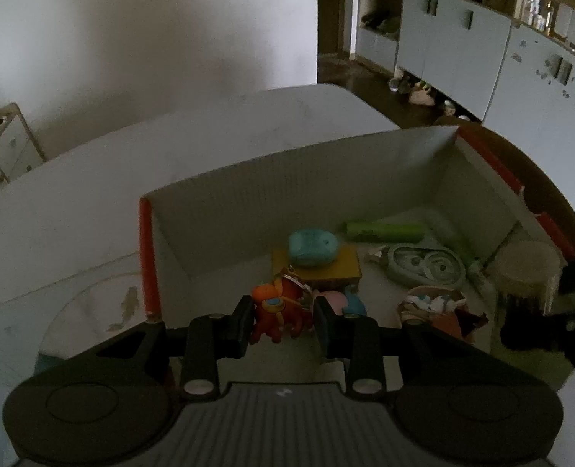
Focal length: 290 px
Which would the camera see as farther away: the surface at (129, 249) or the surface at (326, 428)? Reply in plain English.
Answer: That would be the surface at (129, 249).
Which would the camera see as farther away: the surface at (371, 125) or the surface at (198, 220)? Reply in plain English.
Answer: That would be the surface at (371, 125).
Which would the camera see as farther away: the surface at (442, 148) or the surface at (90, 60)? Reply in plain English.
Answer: That would be the surface at (90, 60).
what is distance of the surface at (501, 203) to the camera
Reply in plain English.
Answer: 20.6 centimetres from the camera.
